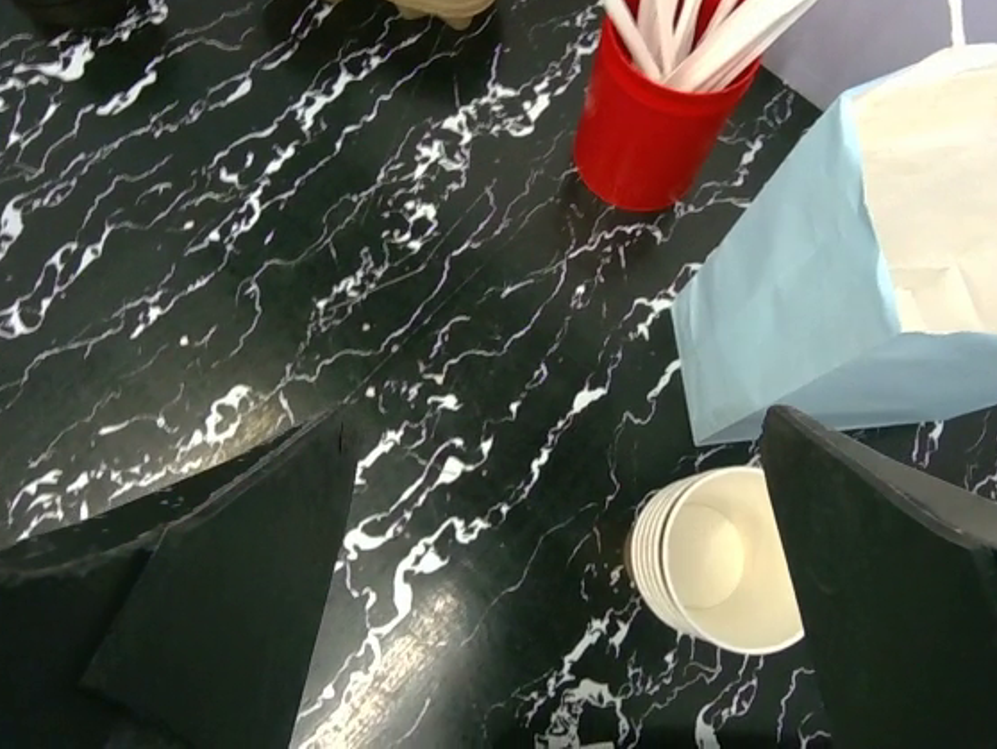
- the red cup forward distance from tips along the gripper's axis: 0.323 meters
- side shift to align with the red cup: right: 0.056 meters
